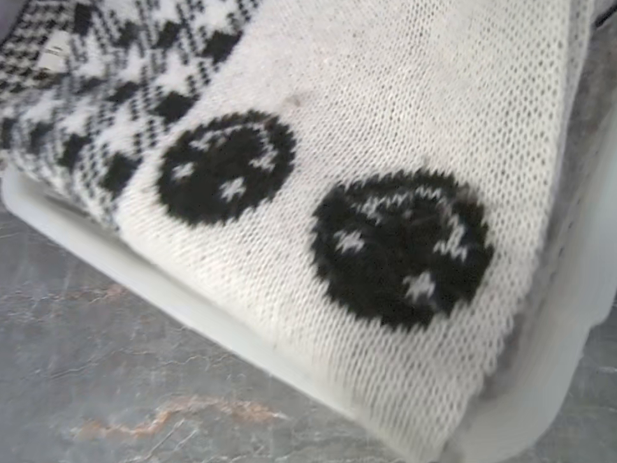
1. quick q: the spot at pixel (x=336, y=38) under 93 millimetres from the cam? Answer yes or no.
no
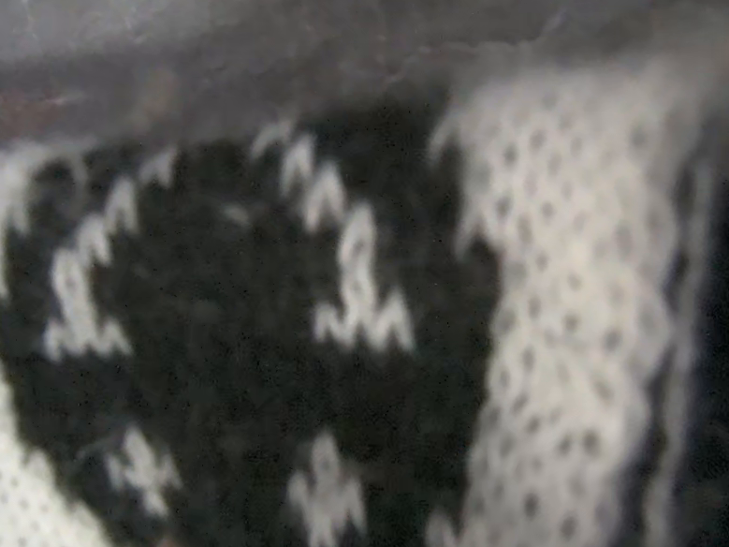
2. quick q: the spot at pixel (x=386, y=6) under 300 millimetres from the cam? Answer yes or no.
yes
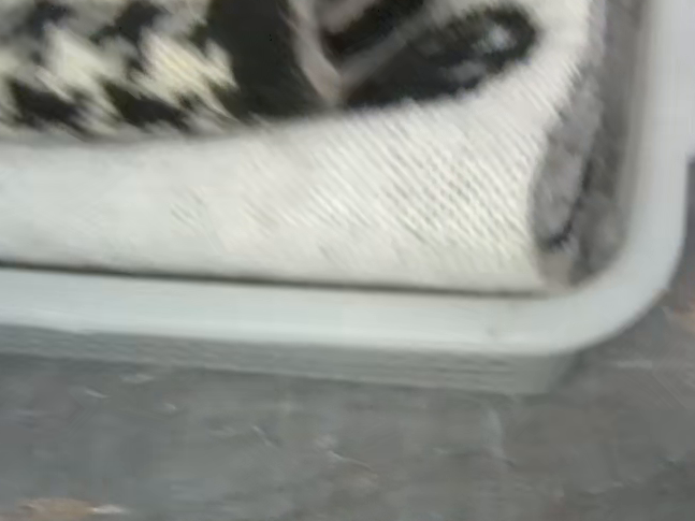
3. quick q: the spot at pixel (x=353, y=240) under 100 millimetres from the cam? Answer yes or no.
no
